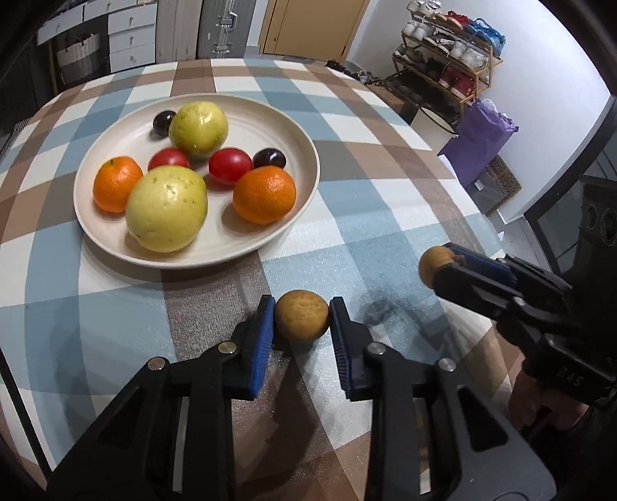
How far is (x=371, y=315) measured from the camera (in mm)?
151

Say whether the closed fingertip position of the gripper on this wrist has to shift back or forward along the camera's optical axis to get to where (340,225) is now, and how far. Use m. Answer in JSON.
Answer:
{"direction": "forward", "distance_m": 0.055}

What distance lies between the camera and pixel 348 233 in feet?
0.600

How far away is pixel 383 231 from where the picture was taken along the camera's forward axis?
0.642 ft

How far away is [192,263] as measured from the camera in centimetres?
10.8

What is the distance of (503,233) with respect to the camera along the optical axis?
3.586 ft

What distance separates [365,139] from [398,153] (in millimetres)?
50

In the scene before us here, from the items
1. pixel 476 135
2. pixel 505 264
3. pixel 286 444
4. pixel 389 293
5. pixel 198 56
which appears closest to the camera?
pixel 286 444

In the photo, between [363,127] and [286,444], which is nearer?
[286,444]

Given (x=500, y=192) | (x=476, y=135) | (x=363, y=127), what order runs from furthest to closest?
(x=500, y=192), (x=476, y=135), (x=363, y=127)

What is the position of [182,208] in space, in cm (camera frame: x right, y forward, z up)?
(-5.9, 10.7, 1.6)

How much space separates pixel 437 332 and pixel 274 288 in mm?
132

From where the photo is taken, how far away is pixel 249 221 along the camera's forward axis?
15.8cm

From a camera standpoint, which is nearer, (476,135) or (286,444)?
(286,444)

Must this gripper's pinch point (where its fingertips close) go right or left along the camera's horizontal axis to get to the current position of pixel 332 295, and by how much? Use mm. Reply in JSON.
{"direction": "right", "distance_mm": 20}

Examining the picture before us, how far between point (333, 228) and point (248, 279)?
0.252 feet

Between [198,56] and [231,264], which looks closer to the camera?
[231,264]

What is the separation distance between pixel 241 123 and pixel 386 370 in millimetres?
234

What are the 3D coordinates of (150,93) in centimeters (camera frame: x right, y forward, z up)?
(-21.1, 23.1, 20.6)

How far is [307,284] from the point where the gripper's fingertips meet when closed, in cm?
2.2

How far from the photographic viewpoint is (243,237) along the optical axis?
0.150 meters

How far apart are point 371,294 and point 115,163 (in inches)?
7.84

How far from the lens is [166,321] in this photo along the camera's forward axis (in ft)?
0.372

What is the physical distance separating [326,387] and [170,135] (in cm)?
20.1

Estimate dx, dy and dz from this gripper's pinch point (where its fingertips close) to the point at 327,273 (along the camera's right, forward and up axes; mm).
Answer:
(17, 29, 13)

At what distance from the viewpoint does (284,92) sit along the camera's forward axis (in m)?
0.298

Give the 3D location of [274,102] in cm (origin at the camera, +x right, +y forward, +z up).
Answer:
(-3.6, 27.2, 18.2)
